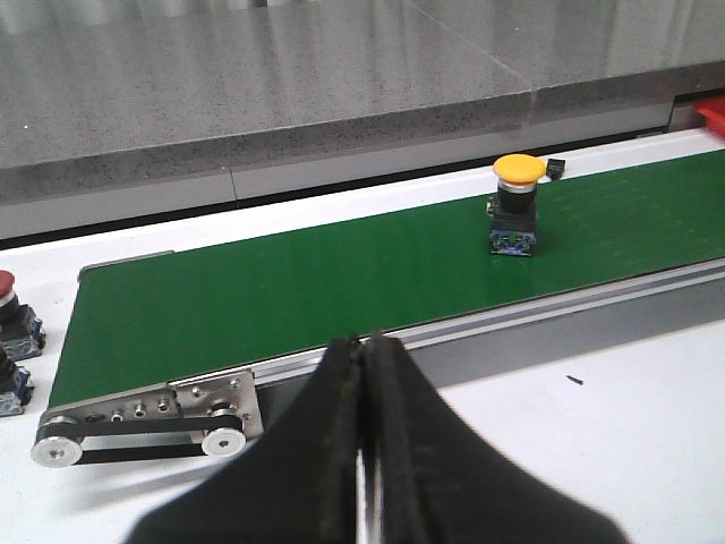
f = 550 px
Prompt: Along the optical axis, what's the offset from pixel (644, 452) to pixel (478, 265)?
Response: 61 mm.

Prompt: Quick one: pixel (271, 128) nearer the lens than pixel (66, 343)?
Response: Nope.

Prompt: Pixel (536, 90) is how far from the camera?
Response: 671 mm.

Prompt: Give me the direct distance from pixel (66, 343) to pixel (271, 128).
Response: 319 mm.

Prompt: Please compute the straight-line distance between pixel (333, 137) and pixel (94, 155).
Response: 256 mm.

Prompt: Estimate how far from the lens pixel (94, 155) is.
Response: 588 mm.

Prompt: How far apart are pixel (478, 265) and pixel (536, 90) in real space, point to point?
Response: 330 mm.

